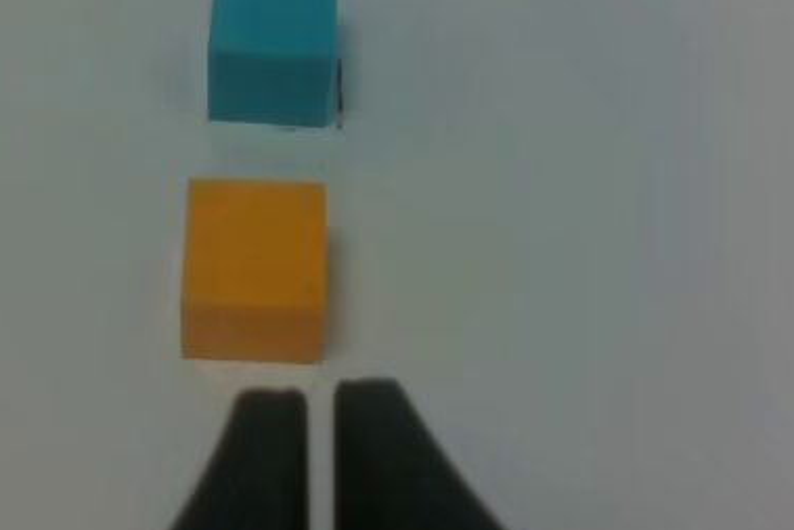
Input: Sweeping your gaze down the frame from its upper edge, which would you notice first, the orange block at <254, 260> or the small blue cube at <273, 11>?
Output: the small blue cube
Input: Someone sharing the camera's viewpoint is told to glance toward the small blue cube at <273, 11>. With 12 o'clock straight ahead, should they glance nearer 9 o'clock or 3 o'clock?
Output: 9 o'clock
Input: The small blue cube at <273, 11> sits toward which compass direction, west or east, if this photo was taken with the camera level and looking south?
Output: east
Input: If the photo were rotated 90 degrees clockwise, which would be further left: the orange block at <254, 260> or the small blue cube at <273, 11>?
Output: the orange block
